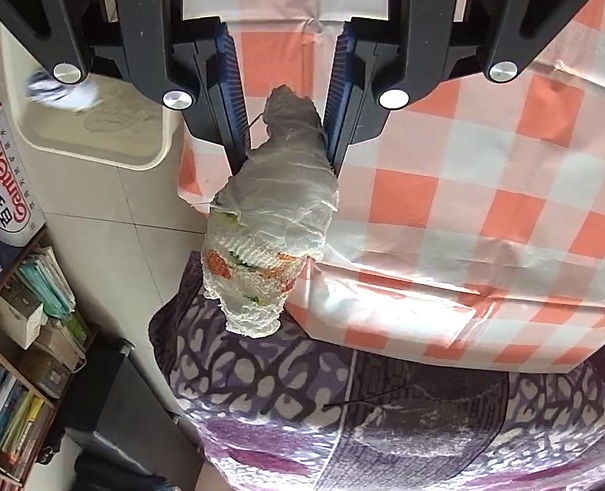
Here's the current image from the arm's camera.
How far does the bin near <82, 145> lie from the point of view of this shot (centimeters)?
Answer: 34.3 centimetres
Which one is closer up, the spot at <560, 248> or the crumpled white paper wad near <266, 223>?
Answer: the crumpled white paper wad near <266, 223>
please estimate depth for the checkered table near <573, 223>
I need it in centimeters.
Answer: 29.3 centimetres
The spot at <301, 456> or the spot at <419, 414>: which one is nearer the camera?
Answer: the spot at <419, 414>
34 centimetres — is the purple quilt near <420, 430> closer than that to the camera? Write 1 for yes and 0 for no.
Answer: 0
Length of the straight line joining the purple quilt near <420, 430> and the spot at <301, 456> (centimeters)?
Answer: 25.9 centimetres
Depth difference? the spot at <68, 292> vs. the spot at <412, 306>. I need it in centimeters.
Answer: 50.9 centimetres
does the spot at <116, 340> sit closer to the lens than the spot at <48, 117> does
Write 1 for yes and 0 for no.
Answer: 0
